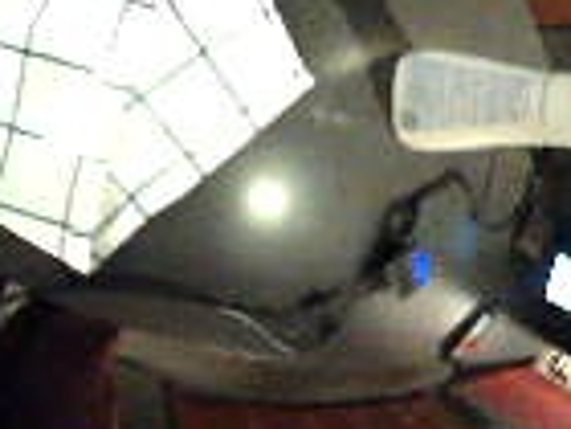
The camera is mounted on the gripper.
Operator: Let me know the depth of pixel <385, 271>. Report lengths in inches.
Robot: 14.3 in
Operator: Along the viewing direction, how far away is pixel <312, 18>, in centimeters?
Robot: 23.1 cm
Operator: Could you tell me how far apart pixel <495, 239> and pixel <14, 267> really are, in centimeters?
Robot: 65.7 cm
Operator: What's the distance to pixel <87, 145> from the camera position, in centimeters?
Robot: 18.5 cm
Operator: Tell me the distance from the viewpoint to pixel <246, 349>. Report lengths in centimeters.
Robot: 33.9 cm
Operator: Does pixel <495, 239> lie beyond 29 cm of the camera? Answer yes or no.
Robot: yes
